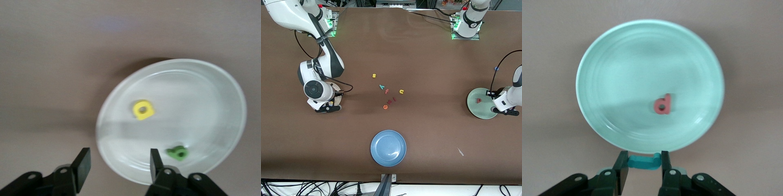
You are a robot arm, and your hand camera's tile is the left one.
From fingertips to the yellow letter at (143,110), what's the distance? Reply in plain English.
About 7.1 cm straight-line.
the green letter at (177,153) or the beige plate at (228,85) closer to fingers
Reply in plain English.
Should be the green letter.
